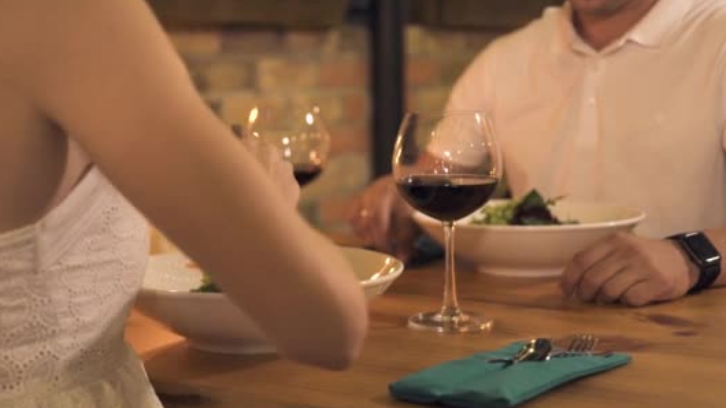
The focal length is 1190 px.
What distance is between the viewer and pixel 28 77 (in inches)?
33.7

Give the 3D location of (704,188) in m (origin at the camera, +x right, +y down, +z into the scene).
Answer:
(0.61, -0.03, 2.13)

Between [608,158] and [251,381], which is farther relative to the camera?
[608,158]

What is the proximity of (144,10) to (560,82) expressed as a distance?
5.10 feet

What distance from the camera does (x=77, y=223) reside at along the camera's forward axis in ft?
3.32

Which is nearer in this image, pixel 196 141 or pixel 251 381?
pixel 196 141

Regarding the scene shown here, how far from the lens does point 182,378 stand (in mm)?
1233

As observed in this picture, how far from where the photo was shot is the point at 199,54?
10.0 feet

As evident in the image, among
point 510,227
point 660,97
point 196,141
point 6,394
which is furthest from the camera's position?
point 660,97

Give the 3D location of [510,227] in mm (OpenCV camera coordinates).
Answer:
(200, 33, 1622)

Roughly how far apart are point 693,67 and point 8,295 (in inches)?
57.1

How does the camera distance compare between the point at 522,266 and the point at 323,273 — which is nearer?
the point at 323,273

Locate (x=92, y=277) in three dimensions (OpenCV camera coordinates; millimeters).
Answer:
(-241, 65, 1063)

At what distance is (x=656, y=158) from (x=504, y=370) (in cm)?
114

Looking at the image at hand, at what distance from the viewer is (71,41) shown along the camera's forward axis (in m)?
0.84

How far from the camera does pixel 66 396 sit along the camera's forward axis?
1080mm

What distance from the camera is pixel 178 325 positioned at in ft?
4.26

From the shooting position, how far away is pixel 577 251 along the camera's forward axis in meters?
1.65

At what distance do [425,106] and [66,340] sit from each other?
2.88 metres

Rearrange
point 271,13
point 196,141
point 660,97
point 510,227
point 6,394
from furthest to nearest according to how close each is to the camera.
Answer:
point 271,13, point 660,97, point 510,227, point 6,394, point 196,141

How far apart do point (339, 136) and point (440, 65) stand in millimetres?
559

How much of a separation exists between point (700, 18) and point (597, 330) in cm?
97

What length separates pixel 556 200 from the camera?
1.86 m
